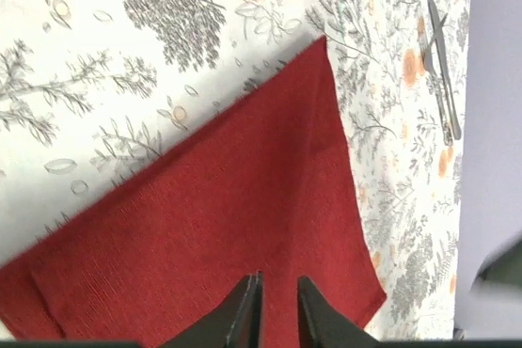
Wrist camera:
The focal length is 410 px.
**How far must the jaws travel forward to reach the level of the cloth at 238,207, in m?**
0.074 m

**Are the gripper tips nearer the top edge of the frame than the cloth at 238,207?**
no

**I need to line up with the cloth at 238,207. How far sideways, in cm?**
2.3 cm to the left

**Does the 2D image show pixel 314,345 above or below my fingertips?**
below

